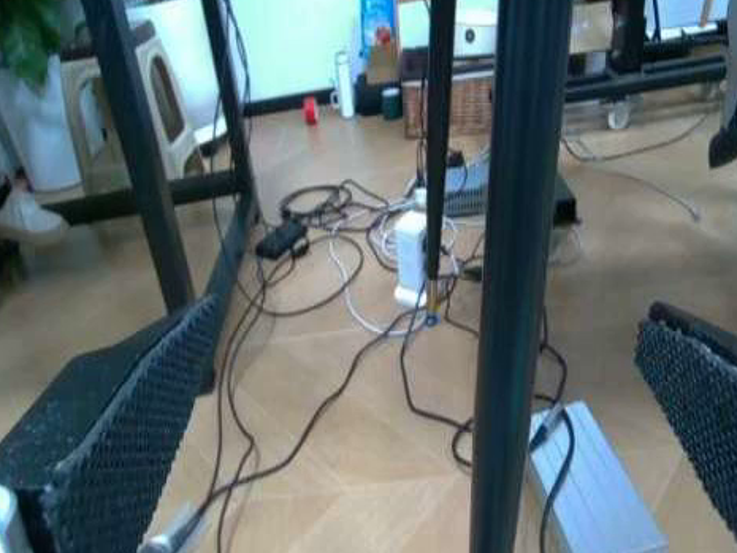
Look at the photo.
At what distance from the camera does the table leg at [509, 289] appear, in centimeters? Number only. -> 35.9
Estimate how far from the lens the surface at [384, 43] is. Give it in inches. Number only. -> 92.5
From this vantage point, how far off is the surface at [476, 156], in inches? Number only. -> 76.1
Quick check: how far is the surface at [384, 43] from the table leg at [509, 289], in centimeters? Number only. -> 214.1
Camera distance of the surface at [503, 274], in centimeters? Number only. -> 35.9
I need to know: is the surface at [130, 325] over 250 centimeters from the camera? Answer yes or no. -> no
